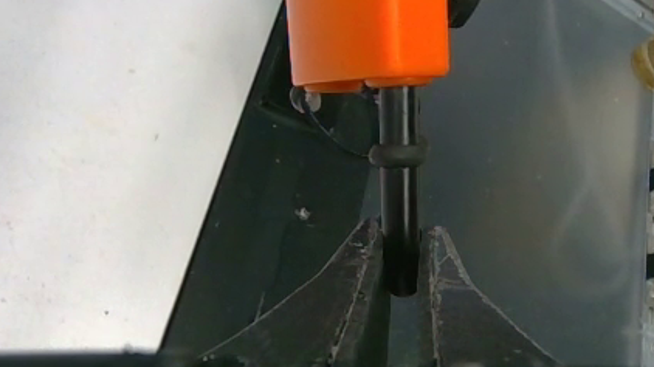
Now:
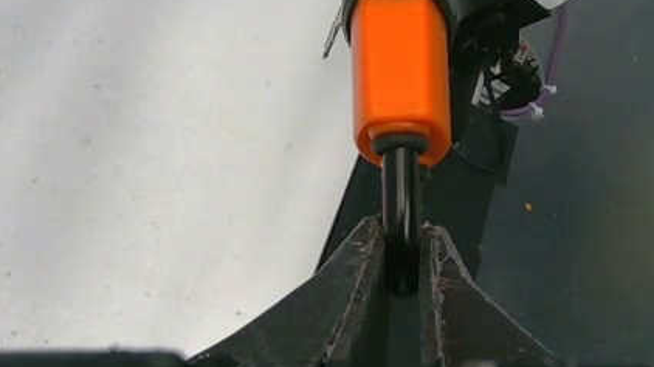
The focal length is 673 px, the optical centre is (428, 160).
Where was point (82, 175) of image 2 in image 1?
out of view
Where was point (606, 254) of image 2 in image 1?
[481, 232]
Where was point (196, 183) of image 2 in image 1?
[53, 179]
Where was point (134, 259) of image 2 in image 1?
out of view
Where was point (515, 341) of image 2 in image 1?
on the gripper
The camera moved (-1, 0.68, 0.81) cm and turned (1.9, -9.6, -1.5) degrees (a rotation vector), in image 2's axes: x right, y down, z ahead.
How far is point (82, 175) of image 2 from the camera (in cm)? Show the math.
Match in image 1: out of view, so can't triangulate
Depth ≈ 48.3 cm
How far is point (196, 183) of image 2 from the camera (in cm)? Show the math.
Match in image 1: (53, 179)
Lens distortion: small
Corrected for the turn = (53, 179) rotated by (-1.9, 9.6, 1.5) degrees = (188, 191)
Disparity in x = 188 − 196 = -8 px, too small to triangulate
Depth ≈ 51.5 cm
